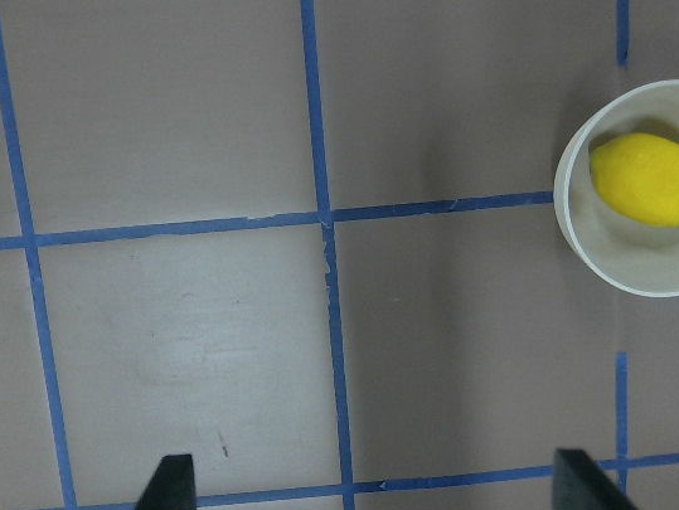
Q1. From the camera, how far is pixel (173, 370)?
A1. 49.0cm

Q2. Work out how far pixel (19, 340) is from pixel (111, 93).
A2. 21.8cm

Q3. Compute the depth of pixel (111, 93) in camera coordinates.
A3. 45.2cm

Q4. How far apart are pixel (173, 370) and pixel (580, 231) in real space, point to point?
A4. 35.8cm

Q5. What's the depth to pixel (338, 236)?
A5. 47.8cm

Q6. What depth does the camera see pixel (19, 340) at?
A6. 48.0cm

Q7. Can you tell how far pixel (421, 3) is from the camera?
A7. 45.2cm

